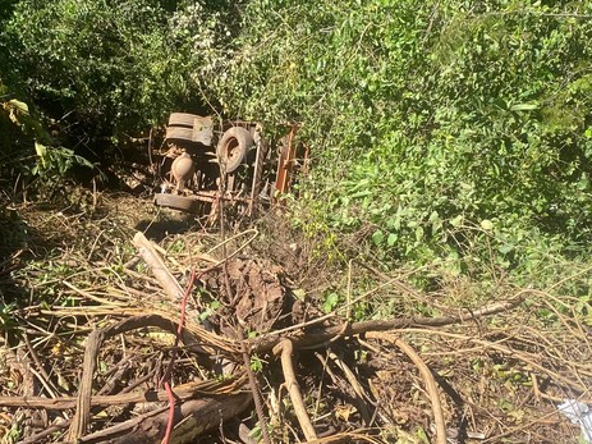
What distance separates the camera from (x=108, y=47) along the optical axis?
7239 mm

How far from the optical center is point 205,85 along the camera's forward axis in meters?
7.20

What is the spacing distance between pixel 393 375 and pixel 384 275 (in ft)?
2.80

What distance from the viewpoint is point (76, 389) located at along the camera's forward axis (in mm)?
3372

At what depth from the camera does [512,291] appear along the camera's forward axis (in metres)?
4.23

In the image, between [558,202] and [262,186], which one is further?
[262,186]

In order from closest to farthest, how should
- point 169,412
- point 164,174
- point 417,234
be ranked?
point 169,412, point 417,234, point 164,174

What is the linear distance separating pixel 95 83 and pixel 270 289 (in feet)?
13.7

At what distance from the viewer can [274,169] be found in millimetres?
6453

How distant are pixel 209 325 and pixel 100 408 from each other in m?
0.64

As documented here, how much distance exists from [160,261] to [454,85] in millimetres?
2225

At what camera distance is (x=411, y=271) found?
14.8 ft

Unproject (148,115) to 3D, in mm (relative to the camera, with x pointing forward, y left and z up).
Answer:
(7136, 1323, 954)

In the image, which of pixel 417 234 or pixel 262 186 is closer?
pixel 417 234

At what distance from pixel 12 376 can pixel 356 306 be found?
1.71m

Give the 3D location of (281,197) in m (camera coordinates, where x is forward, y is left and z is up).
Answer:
(5.87, 0.11, 0.18)

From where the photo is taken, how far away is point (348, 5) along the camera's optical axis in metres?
6.08

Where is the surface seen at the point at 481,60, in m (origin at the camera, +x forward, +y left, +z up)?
(4.96, -1.14, 0.99)

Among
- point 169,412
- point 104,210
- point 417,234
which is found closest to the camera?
point 169,412

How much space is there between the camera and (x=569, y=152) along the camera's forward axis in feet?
16.5

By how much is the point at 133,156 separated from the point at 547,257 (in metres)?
4.26

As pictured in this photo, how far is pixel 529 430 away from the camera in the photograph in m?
3.44
